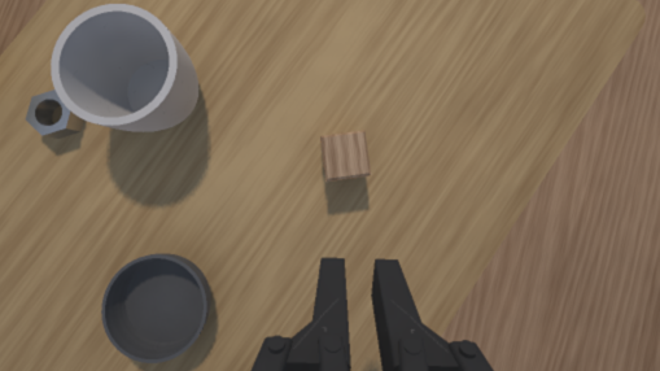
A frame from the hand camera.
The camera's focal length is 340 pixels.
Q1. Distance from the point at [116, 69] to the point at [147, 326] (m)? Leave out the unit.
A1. 0.159

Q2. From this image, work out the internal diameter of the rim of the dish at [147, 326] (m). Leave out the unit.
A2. 0.056

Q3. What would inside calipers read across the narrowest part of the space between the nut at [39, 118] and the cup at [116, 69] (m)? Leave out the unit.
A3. 0.020

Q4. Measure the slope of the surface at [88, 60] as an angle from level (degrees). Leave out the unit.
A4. 86

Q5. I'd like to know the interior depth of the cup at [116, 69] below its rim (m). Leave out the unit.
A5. 0.050

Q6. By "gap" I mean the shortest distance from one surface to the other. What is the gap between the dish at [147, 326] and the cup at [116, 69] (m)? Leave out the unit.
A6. 0.071

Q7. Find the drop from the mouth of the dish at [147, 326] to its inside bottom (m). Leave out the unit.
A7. 0.015

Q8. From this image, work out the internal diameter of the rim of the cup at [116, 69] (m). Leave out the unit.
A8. 0.056

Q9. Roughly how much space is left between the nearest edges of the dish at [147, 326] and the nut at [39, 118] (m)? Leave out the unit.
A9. 0.092

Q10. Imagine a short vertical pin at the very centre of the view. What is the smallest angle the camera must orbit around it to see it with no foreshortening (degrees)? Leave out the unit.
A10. 89

